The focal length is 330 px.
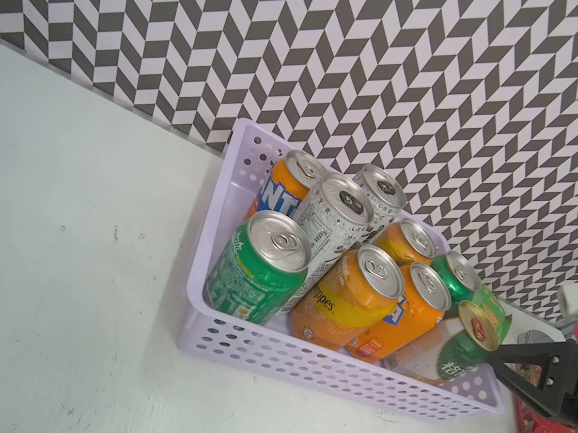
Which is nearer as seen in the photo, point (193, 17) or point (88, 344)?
point (88, 344)

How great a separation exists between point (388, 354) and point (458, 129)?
304mm

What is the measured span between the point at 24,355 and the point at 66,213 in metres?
0.13

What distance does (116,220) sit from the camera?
12.73 inches

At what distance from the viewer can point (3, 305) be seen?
231mm

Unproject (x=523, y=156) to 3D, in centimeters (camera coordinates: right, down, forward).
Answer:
(33.9, -7.8, 49.0)

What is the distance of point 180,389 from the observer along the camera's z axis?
0.25 metres

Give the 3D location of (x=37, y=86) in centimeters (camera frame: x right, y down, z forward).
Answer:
(-27.7, -13.0, 37.8)

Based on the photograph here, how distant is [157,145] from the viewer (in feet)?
1.34

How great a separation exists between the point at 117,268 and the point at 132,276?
0.01 m

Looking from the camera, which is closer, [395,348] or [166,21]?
[395,348]

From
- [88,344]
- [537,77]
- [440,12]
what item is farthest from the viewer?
[537,77]

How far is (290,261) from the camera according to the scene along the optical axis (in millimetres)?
259

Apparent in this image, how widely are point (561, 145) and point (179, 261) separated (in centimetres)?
53.6

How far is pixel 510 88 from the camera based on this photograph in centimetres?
43.4

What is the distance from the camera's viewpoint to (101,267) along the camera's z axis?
11.23 inches

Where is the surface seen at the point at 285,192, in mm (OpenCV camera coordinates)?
(-3, -19, 334)

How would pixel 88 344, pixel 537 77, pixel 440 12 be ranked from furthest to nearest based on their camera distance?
1. pixel 537 77
2. pixel 440 12
3. pixel 88 344

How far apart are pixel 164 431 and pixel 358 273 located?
20.0 cm

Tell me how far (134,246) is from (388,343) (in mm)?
274

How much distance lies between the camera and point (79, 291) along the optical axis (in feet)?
0.86

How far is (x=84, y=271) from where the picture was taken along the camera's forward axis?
275 mm

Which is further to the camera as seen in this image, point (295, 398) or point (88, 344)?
point (295, 398)
